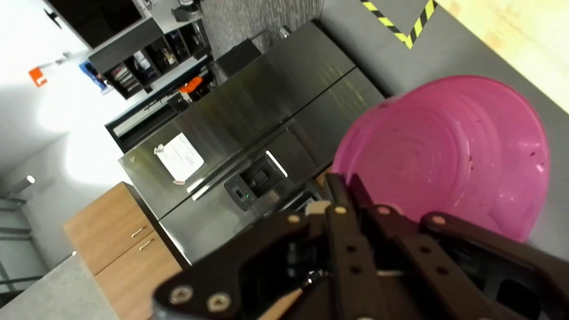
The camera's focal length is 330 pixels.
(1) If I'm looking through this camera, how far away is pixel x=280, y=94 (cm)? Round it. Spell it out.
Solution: Two hundred thirty-two centimetres
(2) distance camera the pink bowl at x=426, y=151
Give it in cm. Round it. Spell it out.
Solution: Twenty centimetres
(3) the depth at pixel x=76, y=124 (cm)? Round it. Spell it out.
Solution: Five hundred fifty-five centimetres
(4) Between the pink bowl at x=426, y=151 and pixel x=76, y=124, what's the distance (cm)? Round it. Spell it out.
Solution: Six hundred fifty centimetres
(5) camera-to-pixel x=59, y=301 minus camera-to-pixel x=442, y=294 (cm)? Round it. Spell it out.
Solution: Two hundred sixty-three centimetres
